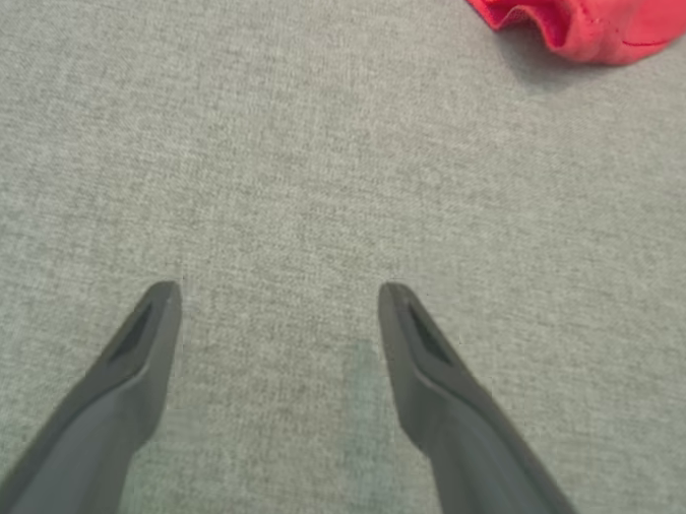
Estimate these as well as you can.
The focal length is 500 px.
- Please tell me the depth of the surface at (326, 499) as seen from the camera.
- 10.1 cm.
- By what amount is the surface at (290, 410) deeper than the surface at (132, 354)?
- 2.7 cm.
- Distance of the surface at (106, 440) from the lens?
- 6.6 cm.
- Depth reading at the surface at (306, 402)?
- 10.8 cm.
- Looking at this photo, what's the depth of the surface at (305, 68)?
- 15.8 cm.
